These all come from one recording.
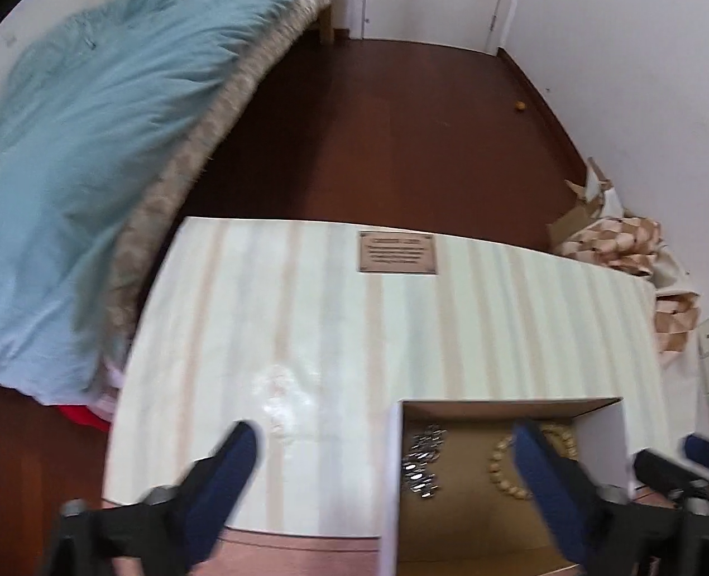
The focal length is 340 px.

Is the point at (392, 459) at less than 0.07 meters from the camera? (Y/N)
N
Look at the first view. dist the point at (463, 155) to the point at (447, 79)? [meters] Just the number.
0.685
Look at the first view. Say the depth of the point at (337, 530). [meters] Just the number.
0.208
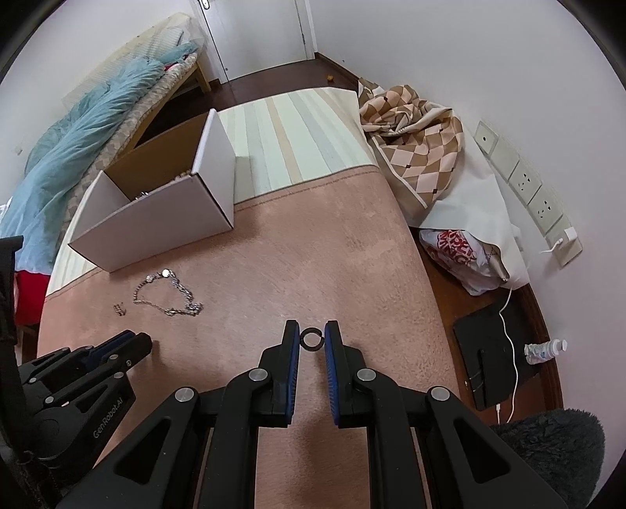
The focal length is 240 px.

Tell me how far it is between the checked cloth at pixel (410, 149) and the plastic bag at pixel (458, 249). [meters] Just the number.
0.323
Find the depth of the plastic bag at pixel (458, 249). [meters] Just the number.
0.456
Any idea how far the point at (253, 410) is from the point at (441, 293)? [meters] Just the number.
0.637
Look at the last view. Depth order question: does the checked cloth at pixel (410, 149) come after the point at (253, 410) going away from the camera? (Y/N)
Y
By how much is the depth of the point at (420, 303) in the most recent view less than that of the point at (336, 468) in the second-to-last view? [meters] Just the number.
0.080
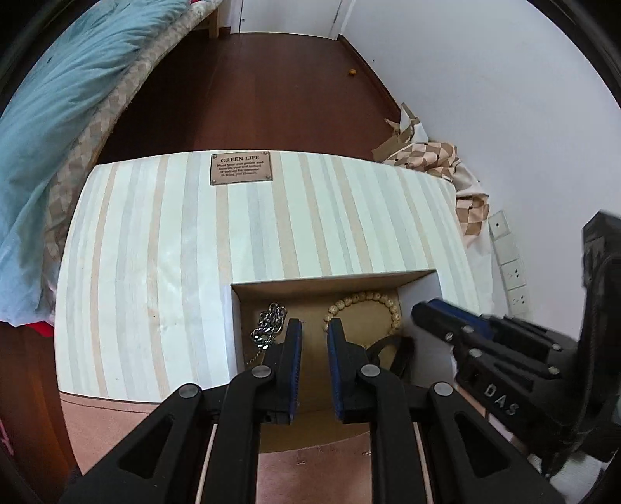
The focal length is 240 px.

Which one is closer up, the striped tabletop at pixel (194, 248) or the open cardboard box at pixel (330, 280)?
open cardboard box
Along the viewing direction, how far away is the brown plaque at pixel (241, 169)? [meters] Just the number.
0.261
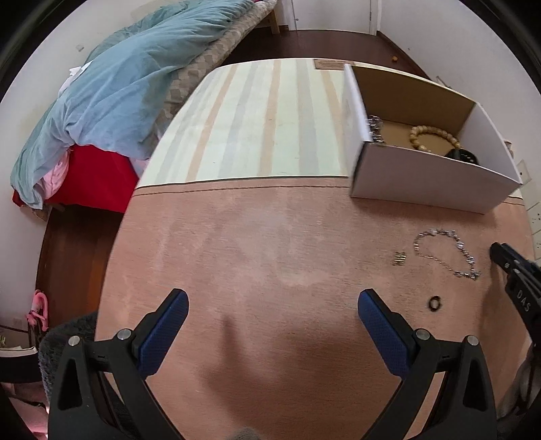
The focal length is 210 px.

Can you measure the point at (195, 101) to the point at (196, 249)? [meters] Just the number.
0.251
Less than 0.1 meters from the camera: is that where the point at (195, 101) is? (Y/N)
N
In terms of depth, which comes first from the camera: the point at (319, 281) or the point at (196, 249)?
point at (319, 281)
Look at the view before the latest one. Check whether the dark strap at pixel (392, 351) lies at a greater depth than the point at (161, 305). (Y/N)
Y
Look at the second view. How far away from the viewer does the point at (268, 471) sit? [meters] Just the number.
0.115
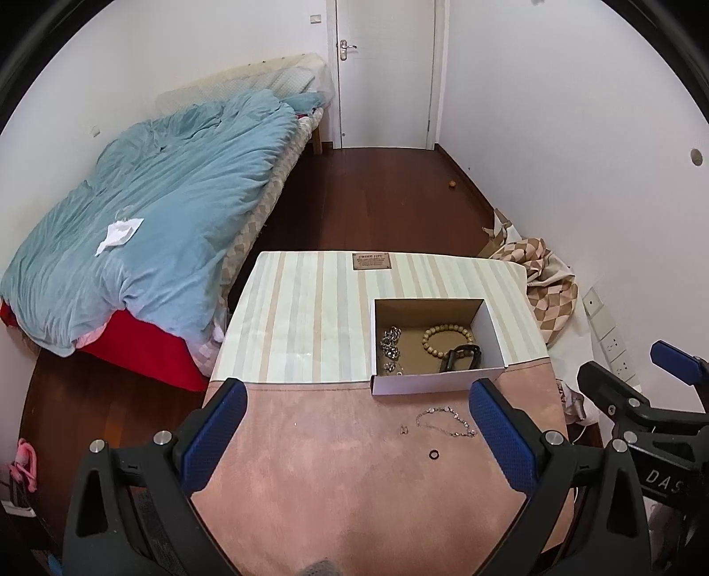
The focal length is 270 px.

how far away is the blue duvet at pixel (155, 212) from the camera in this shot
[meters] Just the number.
0.419
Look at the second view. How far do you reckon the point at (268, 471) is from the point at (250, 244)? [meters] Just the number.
0.176
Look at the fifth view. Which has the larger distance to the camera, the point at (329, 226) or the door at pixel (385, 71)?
door at pixel (385, 71)
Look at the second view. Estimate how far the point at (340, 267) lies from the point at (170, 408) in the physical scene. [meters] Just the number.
0.143
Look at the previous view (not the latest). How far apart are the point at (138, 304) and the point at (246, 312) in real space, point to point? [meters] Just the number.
0.116
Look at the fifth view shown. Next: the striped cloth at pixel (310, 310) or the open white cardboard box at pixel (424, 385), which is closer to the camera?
open white cardboard box
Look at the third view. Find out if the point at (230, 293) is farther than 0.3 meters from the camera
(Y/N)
N
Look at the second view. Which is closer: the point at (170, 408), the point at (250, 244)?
point at (170, 408)
